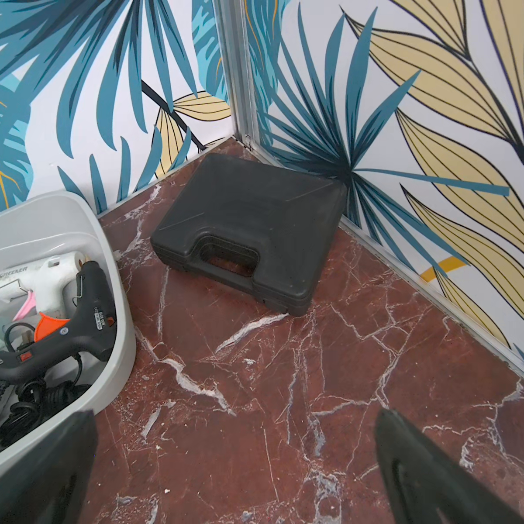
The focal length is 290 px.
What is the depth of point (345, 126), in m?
0.41
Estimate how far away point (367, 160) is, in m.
0.41
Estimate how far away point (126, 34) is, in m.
0.43
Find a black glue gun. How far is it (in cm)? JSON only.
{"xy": [87, 333], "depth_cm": 37.3}
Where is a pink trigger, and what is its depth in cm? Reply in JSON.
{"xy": [29, 304], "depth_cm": 43.4}
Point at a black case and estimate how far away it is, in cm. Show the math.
Position in the image: (256, 215)
Edge pixels: (177, 199), (327, 253)
Size in pixels = sqrt((327 - 177)**2 + (253 - 199)**2) = 159 px
Real size ~ 22.6 cm
Distance from the camera = focal length * real size / size in pixels = 290 * 22.6 / 159 = 41.2 cm
